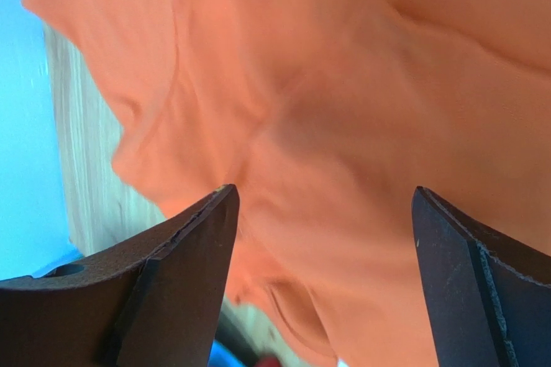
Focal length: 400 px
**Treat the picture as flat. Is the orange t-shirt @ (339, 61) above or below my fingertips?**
above

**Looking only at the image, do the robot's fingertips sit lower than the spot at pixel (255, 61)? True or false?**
true

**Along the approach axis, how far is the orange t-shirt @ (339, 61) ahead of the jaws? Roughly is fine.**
5 cm

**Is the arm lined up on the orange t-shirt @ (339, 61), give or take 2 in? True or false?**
true

